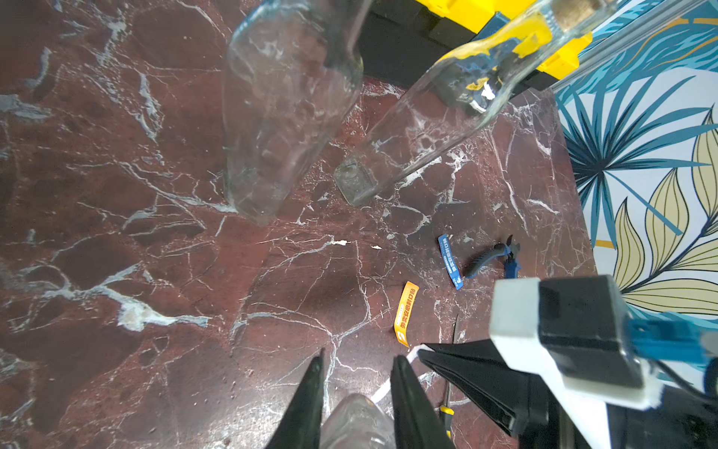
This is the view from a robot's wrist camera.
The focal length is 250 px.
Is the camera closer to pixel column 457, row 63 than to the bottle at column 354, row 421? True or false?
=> true
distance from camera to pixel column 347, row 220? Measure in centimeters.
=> I'd estimate 32.4 centimeters.
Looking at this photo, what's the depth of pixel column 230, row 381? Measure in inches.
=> That's 9.2 inches.
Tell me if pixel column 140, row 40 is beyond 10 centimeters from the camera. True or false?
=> true
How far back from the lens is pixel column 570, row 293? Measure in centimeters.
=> I'd estimate 10.4 centimeters.
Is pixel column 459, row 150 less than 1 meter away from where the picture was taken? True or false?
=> true
